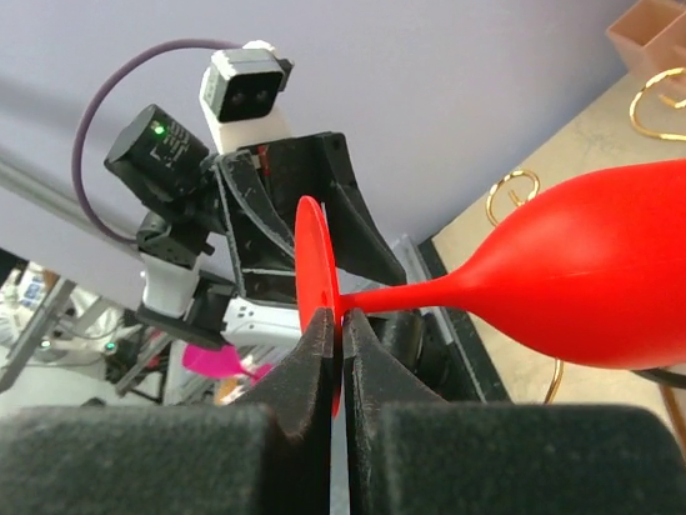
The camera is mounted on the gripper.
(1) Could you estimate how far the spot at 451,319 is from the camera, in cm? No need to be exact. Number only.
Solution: 74
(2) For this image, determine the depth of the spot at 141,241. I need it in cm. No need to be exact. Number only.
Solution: 45
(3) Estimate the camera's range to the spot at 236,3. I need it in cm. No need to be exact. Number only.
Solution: 63
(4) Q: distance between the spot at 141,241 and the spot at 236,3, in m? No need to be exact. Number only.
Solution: 0.36
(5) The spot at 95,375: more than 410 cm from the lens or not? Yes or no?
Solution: No
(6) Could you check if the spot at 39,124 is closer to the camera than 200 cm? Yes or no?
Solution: Yes
